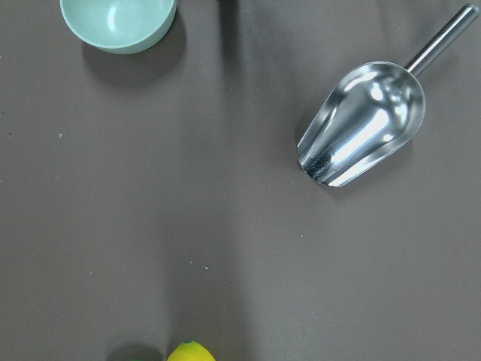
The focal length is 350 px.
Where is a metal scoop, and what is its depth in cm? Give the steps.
Position in the image: (371, 114)
Opposite edges: (371, 62), (418, 127)
Size in the image = √((418 - 371)² + (127 - 62)²) = 80 px
Actual size ≈ 8.6 cm
Depth = focal length × actual size / size in the image = 350 × 8.6 / 80 = 37.6 cm
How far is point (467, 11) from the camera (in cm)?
35.7
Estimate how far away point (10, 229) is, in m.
0.432
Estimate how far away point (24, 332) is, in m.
0.419
